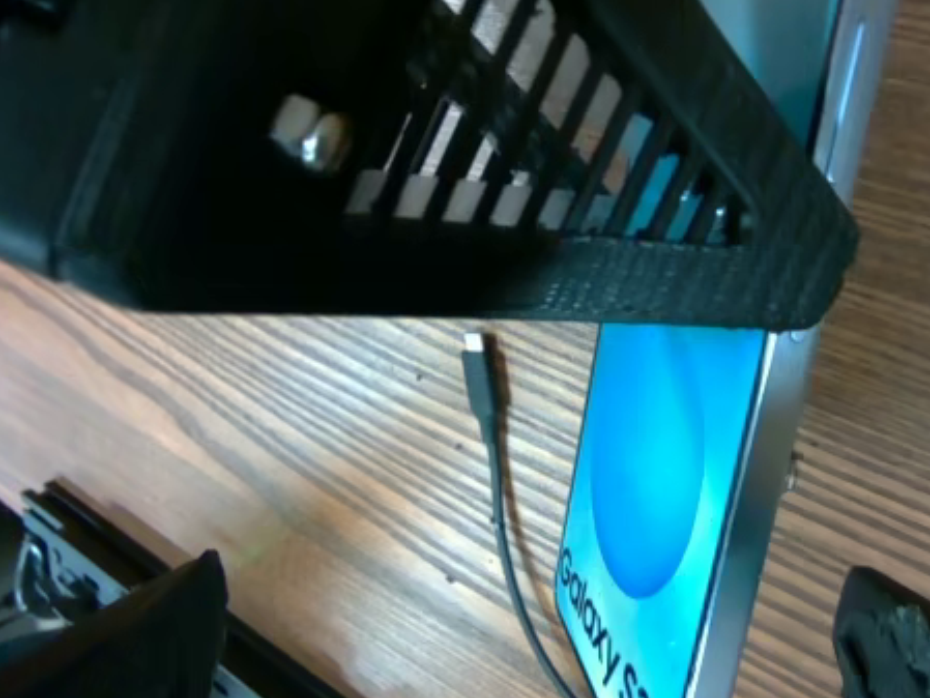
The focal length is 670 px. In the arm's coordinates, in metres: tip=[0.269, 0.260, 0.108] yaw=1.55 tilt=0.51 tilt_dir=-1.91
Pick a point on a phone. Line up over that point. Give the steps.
Phone: at (688, 384)
Going straight down, the gripper lands at: (617, 496)
Error right in the picture ≈ 0.013 m
Error up in the picture ≈ 0.025 m
Picture right, in the arm's axes = (cos(yaw), sin(yaw)) = (cos(1.55), sin(1.55)) = (0.021, 1.000)
Picture up, in the arm's axes = (-sin(yaw), cos(yaw)) = (-1.000, 0.021)
Move = error right × picture right + error up × picture up = 0.013 × (0.021, 1.000) + 0.025 × (-1.000, 0.021) = (-0.025, 0.014) m
Goal = tip + move = (0.269, 0.260) + (-0.025, 0.014) = (0.244, 0.274) m
Distance to move = √((-0.025)² + 0.014²) = 0.029 m
Lined up before moving (within 0.02 m)? 0.029 ≥ 0.02, so no
